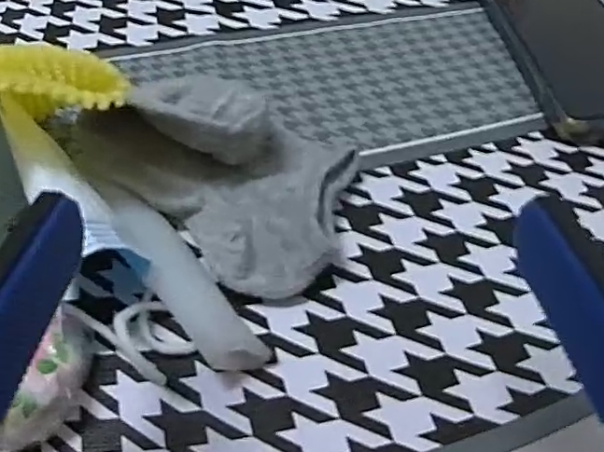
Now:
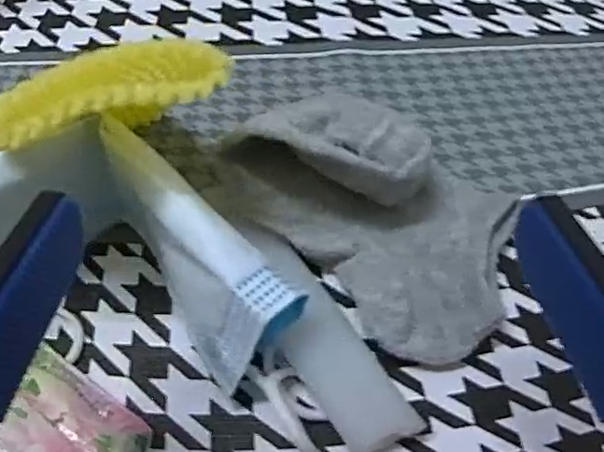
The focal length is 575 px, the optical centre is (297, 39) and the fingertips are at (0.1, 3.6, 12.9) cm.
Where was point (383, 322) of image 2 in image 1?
[222, 261]
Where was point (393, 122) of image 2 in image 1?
[237, 91]
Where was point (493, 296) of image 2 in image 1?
[325, 235]
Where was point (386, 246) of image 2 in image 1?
[230, 199]
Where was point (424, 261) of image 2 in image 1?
[265, 209]
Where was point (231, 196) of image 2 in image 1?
[94, 168]
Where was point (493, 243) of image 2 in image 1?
[327, 190]
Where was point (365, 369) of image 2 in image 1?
[217, 308]
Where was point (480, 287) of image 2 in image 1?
[311, 226]
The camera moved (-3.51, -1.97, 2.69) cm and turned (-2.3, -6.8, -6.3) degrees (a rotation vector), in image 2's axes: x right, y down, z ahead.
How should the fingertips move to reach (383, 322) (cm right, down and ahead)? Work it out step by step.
Same point in image 1: (222, 261)
Lens distortion: too large to triangulate
Depth: about 15.1 cm
Right of the camera: about 2.5 cm
Down from the camera: about 8.3 cm
From the fingertips = (right, down, depth) - fingertips = (2.5, 8.3, 15.1) - (0.1, 3.6, 12.9) = (2.4, 4.7, 2.2) cm
Between the fingers? no
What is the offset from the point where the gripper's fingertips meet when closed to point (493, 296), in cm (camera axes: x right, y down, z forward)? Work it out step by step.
Same point in image 1: (325, 235)
Lens distortion: too large to triangulate
Depth: about 15.0 cm
Right of the camera: about 5.8 cm
Down from the camera: about 7.6 cm
From the fingertips = (right, down, depth) - fingertips = (5.8, 7.6, 15.0) - (0.1, 3.6, 12.9) = (5.7, 4.0, 2.1) cm
Between the fingers? no
